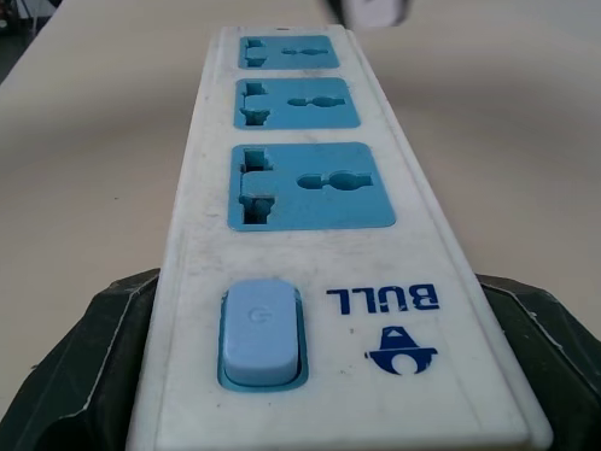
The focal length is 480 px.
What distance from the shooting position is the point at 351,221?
90mm

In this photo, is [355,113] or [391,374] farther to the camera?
[355,113]

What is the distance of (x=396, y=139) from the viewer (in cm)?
12.0

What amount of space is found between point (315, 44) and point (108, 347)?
13.9 centimetres

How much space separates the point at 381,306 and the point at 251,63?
0.374ft

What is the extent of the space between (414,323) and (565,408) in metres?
0.021

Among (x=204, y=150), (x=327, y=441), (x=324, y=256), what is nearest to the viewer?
(x=327, y=441)

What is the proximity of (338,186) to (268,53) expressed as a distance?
0.254ft

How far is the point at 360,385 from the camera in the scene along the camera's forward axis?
0.064m

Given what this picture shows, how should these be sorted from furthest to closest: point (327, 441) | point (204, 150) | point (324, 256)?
point (204, 150) > point (324, 256) > point (327, 441)

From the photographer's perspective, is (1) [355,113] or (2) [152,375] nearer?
(2) [152,375]

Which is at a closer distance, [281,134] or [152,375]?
[152,375]

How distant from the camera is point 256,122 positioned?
0.132 m

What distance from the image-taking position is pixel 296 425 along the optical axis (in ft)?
0.197

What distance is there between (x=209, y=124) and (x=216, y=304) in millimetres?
64

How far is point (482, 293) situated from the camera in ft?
0.252

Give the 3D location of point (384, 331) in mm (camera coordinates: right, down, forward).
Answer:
(12, 15, 70)

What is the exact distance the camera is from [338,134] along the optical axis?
12.1 cm

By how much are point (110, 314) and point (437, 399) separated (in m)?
0.048

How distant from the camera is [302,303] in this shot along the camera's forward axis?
74 mm

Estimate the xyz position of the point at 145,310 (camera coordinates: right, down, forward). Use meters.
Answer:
(-0.025, 0.014, 0.074)

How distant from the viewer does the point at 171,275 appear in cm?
7.8

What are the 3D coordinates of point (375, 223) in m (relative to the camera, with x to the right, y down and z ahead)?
(0.014, 0.000, 0.090)
